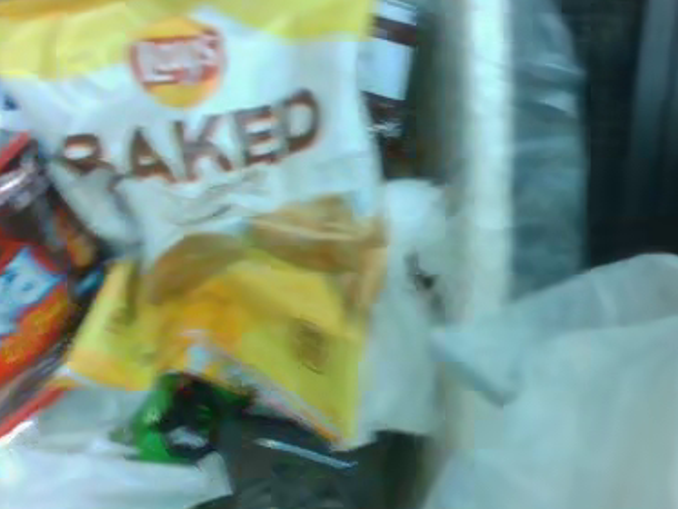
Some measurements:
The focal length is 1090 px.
the yellow chip bag at (x=231, y=157) z-depth - 36.8 cm
straight-line distance pixel (x=224, y=191) to the tissue at (x=89, y=497) - 14.3 cm
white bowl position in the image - white bowl not found
